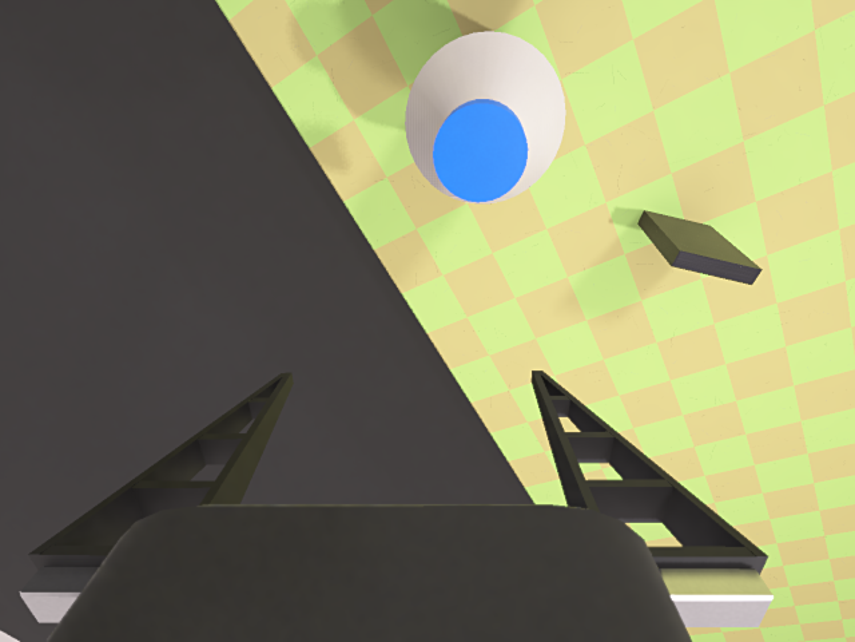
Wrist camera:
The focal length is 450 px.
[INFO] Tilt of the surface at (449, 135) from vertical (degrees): 90
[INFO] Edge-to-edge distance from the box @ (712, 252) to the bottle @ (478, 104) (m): 0.109
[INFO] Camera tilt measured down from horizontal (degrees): 57
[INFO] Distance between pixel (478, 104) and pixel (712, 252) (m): 0.219
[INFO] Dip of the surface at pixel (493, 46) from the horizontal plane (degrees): 62
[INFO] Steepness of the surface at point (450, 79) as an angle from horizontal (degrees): 62
